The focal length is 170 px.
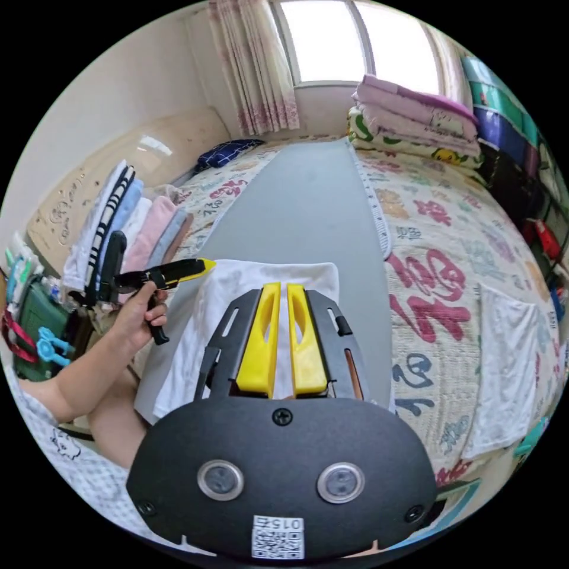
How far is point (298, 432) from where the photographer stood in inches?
1.62

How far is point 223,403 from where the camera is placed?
48 mm

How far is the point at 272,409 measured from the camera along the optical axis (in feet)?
0.156

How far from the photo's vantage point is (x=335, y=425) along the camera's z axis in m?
0.042

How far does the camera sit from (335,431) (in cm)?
4.1

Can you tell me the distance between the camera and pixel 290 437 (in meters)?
0.040

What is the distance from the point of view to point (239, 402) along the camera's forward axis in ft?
0.161
